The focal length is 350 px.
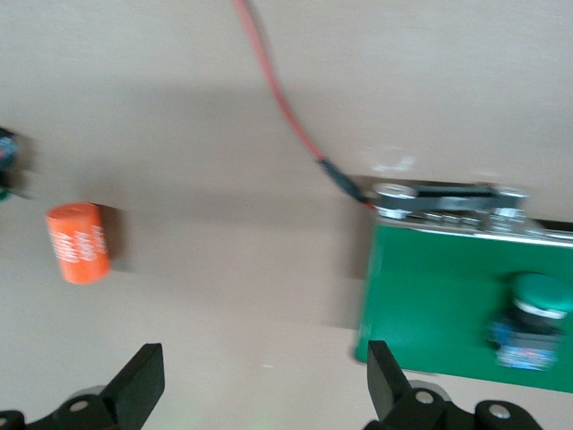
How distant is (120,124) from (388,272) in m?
0.293

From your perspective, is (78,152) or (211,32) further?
(78,152)

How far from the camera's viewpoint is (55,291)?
0.453 meters

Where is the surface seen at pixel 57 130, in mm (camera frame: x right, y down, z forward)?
(-240, -92, 356)

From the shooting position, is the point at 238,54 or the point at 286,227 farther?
the point at 286,227

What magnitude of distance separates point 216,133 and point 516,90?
0.263m

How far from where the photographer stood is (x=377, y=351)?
0.136 meters

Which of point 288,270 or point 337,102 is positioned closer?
point 337,102

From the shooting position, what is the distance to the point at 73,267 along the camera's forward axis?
374 mm

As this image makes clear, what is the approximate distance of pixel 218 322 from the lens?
1.430 feet

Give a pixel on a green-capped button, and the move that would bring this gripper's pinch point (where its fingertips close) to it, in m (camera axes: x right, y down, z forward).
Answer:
(533,323), offset (0.206, 0.022, 0.112)

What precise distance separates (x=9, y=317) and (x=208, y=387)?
297 millimetres

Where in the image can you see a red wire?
(286, 117)

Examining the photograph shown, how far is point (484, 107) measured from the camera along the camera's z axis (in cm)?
29.2

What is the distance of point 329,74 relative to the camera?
29.9 cm

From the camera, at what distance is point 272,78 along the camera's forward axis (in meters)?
0.306

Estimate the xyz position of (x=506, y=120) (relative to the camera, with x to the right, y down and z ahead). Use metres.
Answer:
(0.185, -0.084, 0.294)

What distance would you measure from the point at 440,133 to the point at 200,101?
220 mm

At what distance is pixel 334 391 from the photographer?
45.8 cm
